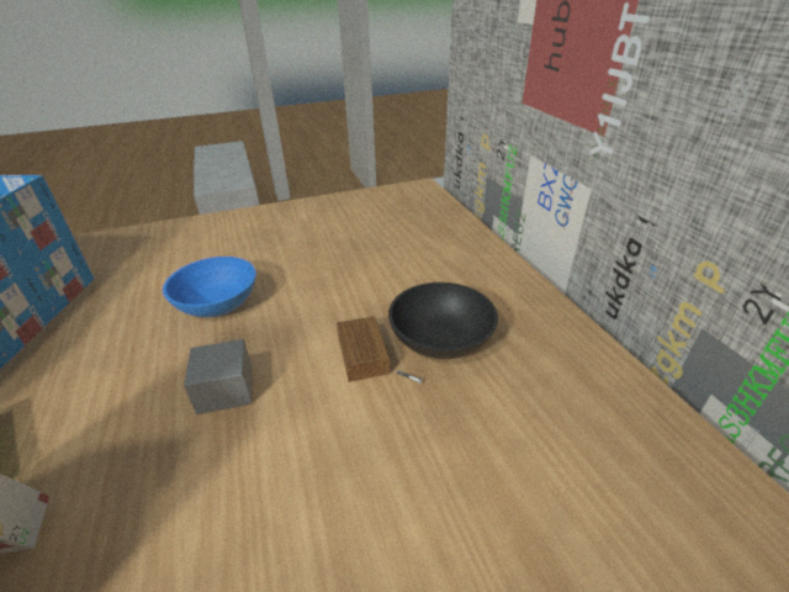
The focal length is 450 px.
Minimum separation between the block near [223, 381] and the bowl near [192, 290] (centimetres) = 5.5
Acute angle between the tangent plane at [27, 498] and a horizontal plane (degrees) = 90
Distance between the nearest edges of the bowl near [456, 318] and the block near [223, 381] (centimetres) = 11.3
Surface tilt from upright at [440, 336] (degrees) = 90
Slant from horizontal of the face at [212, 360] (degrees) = 0
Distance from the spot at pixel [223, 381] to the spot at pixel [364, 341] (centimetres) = 10.8
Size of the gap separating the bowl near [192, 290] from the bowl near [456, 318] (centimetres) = 13.2
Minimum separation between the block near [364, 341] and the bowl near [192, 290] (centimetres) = 9.2
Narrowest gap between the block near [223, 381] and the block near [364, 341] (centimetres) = 7.3
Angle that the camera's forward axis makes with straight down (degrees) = 54
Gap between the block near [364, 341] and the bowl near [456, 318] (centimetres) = 1.0
